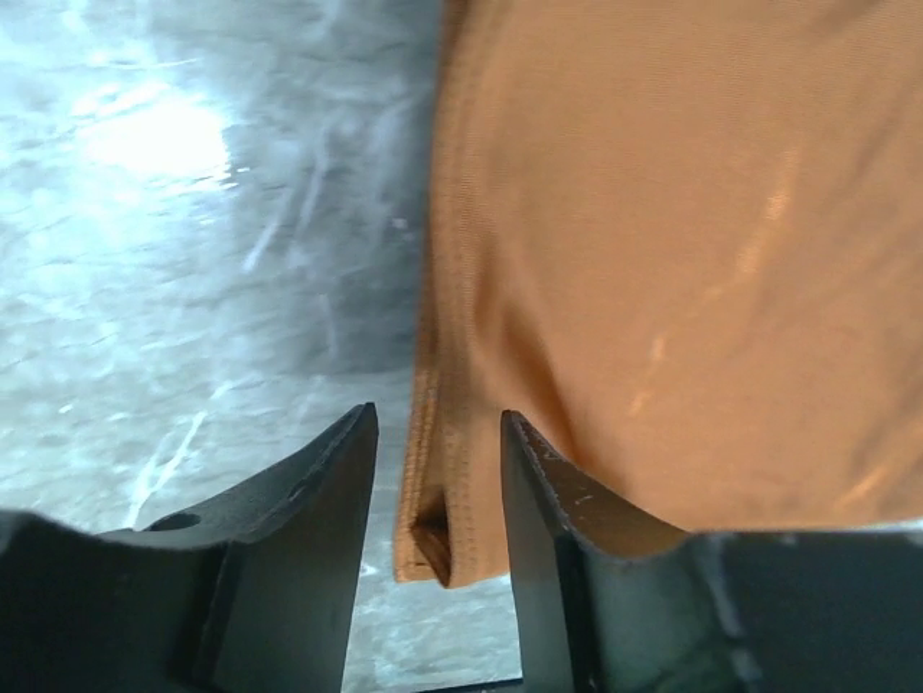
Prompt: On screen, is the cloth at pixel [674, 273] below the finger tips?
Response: no

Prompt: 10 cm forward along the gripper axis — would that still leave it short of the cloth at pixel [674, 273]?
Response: no

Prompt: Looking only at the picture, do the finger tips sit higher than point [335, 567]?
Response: yes

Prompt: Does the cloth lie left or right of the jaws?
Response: right

